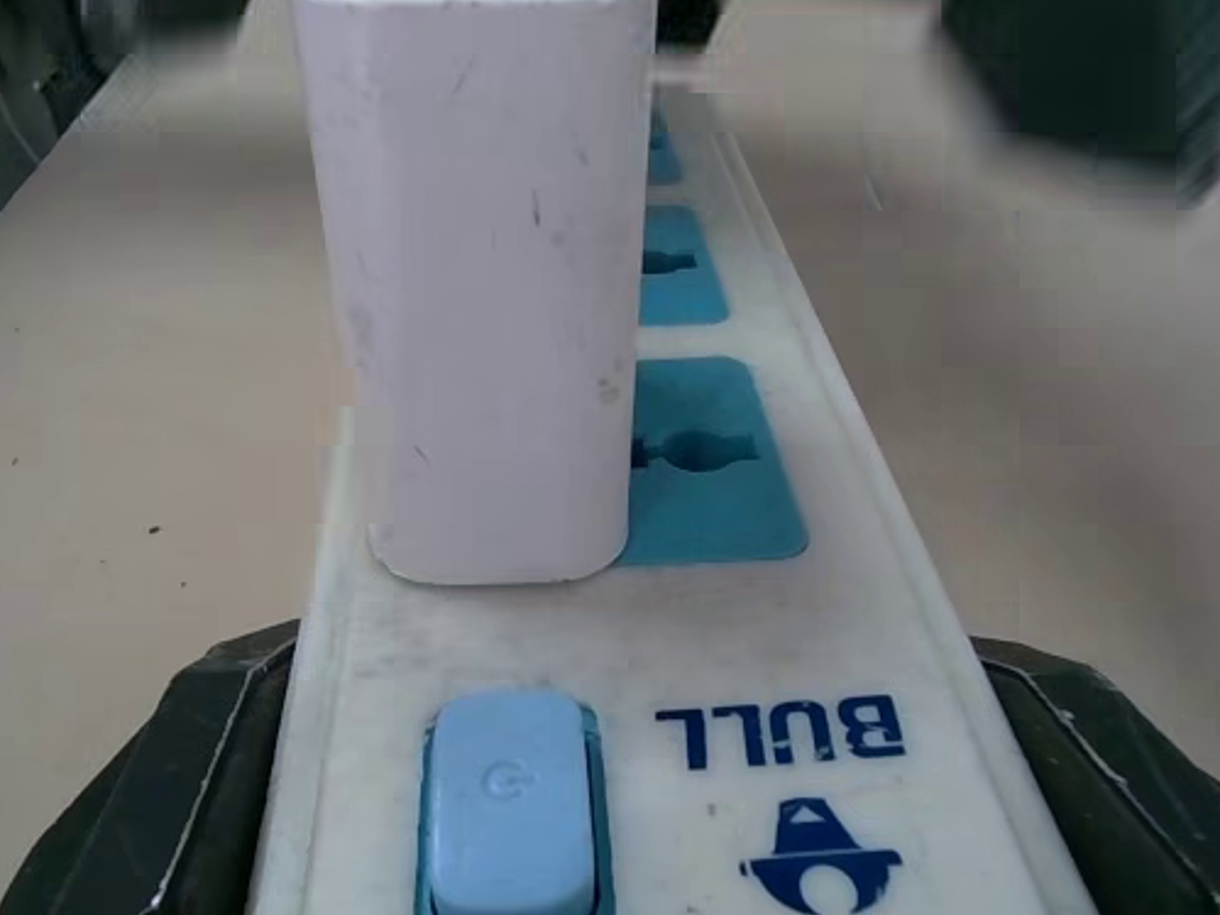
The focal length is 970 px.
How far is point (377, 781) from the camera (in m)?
0.07
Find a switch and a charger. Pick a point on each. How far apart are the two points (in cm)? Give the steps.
Switch: pixel (507, 815), depth ≈ 6.4 cm
Charger: pixel (480, 270), depth ≈ 6.7 cm
Difference across the image ≈ 3.7 cm
Depth difference = 6.7 - 6.4 = 0.3 cm
Straight-line distance = √(difference across the image² + depth difference²) = √(3.7² + 0.3²) = 3.7 cm
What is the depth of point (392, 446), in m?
0.07
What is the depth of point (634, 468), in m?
0.09
